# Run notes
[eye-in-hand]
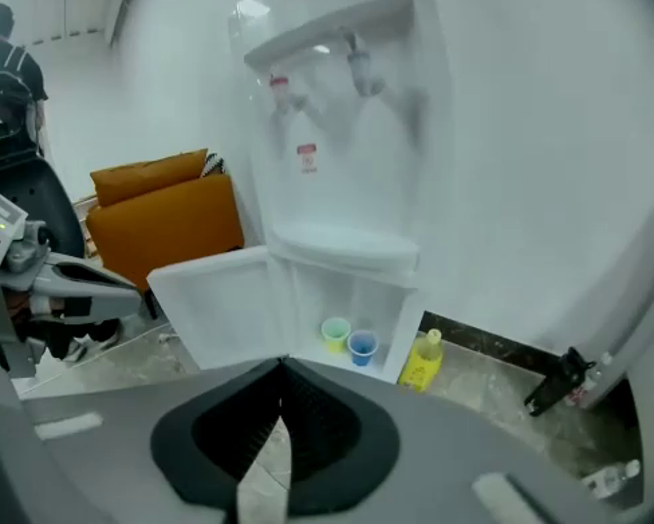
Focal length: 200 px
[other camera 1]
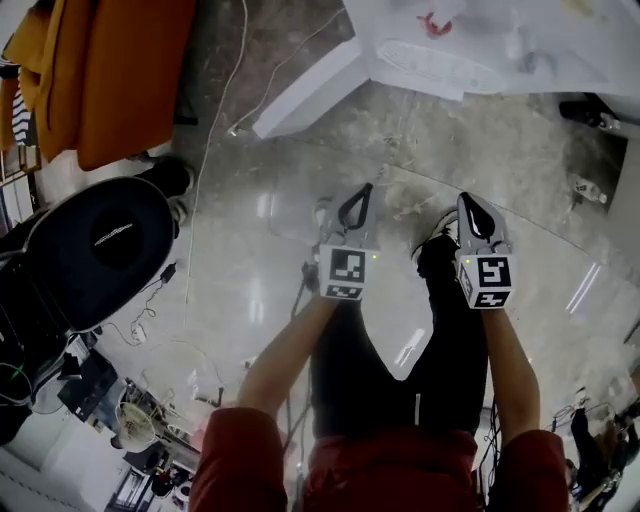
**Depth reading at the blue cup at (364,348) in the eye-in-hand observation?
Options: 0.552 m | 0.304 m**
0.552 m

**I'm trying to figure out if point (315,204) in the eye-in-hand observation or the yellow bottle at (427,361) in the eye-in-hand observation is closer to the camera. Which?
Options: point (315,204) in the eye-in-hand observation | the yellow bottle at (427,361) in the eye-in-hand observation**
point (315,204) in the eye-in-hand observation

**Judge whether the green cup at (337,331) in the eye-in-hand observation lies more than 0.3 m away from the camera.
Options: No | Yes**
Yes

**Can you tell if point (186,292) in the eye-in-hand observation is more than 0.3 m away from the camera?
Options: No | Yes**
Yes

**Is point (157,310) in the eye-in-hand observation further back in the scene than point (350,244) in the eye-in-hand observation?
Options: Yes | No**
Yes

